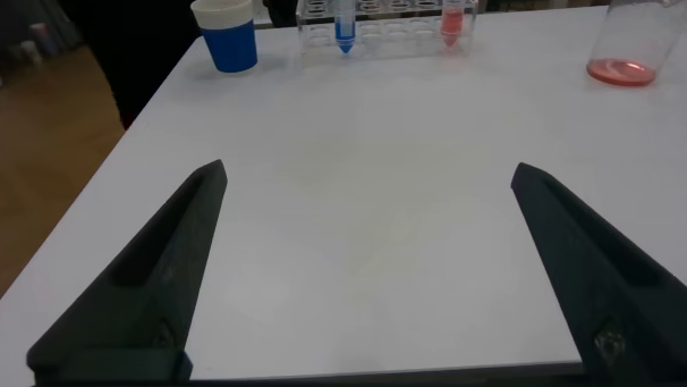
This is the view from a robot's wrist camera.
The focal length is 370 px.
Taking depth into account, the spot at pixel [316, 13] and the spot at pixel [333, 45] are 4.8 cm apart.
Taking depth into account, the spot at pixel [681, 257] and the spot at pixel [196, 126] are 44.9 cm apart.
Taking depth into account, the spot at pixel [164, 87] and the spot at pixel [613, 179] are 52.1 cm apart.
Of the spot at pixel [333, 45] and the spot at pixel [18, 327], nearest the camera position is the spot at pixel [18, 327].
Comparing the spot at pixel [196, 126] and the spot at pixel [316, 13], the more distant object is the spot at pixel [316, 13].
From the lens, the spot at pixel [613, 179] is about 31.6 cm away.
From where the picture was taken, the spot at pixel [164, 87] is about 48.6 cm away.
